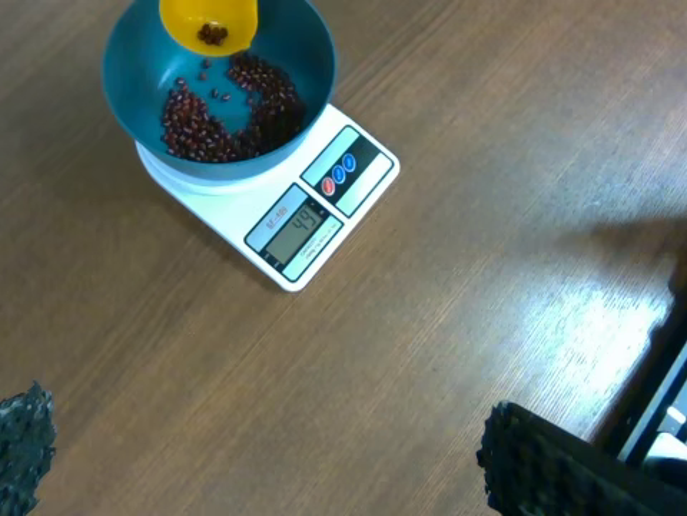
<question>The bowl at (146, 59) is to the right of the end effector, true? Return a boolean.</question>
<answer>false</answer>
<question>distance from fingertips to the yellow scoop at (183, 23) in centimetres?</question>
<answer>30.1 cm</answer>
<question>Are my fingertips within 60 cm of the scale at (285, 214)? Return a boolean.</question>
<answer>true</answer>
<question>How deep is the bowl at (146, 59) relative to the fingertips, in the gripper's pointing direction in centimetres?</question>
<answer>33.8 cm</answer>
